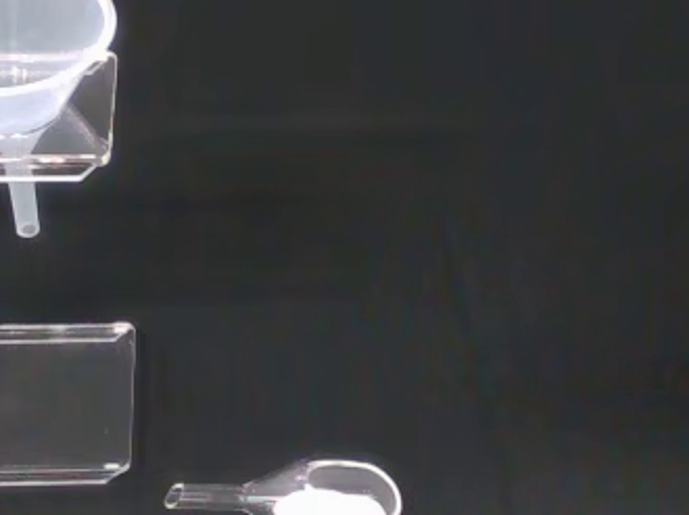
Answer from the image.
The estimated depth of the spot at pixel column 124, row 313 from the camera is 67.8cm.
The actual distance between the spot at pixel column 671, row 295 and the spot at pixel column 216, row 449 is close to 26.9cm.
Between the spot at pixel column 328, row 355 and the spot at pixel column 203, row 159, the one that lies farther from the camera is the spot at pixel column 203, row 159.
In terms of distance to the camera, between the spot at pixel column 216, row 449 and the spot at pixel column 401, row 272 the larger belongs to the spot at pixel column 401, row 272.
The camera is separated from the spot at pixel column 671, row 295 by 71.9cm.
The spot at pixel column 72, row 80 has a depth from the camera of 47.6cm.
